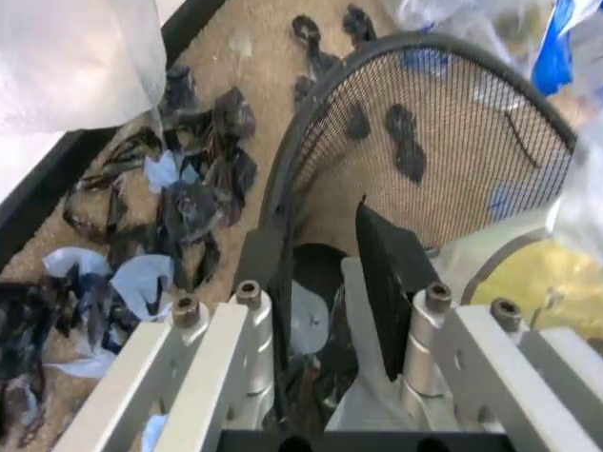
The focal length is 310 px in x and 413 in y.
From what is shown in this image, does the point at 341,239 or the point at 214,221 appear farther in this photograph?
the point at 341,239

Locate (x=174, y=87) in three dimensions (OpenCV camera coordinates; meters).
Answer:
(-0.167, -0.137, 0.402)

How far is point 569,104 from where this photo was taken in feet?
2.346

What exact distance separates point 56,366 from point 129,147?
19.1 cm

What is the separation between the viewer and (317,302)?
1.348 feet

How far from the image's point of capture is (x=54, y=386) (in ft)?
0.978

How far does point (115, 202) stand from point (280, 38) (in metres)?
0.306

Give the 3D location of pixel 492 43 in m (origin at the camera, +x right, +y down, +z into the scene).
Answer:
(0.329, -0.237, 0.532)

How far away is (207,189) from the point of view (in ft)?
1.246

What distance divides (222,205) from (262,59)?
0.642 ft

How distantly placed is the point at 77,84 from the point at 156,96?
1.40 inches

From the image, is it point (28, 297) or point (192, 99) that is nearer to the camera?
point (28, 297)

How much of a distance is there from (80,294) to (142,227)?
0.259 ft

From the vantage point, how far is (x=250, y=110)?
429mm

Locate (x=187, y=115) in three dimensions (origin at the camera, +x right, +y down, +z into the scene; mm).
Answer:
(-149, -108, 398)

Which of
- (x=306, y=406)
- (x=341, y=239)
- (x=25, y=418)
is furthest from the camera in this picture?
(x=341, y=239)

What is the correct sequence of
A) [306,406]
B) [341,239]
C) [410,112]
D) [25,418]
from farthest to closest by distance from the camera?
[410,112], [341,239], [306,406], [25,418]

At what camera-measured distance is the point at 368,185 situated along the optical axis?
0.488 m

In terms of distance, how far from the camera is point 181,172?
37.7cm

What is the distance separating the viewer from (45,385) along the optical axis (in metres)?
0.295

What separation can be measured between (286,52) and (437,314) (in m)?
0.464

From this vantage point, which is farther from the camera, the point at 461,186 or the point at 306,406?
the point at 461,186

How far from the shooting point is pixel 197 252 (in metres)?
0.368
